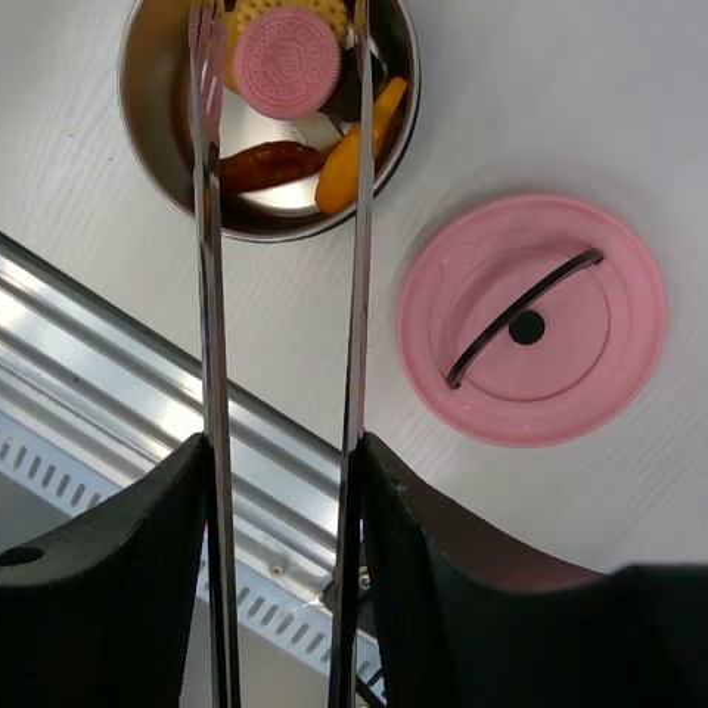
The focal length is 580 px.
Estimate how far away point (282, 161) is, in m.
0.267
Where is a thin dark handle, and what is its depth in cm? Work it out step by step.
Location: (593, 257)
Opposite edges: (446, 380), (593, 249)
Size in pixels = √((593 - 446)² + (380 - 249)²) = 197 px
Actual size ≈ 8.5 cm
Distance from the camera = focal length × actual size / size in pixels = 580 × 8.5 / 197 = 25.0 cm
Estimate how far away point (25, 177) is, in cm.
31.5
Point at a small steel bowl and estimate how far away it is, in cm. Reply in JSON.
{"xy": [154, 55], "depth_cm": 24.3}
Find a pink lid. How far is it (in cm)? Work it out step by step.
Location: (570, 365)
Opposite edges: (398, 320), (665, 320)
Size in pixels = 665 - 398 = 267 px
Actual size ≈ 12.1 cm
Distance from the camera = focal length × actual size / size in pixels = 580 × 12.1 / 267 = 26.3 cm
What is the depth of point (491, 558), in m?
0.073
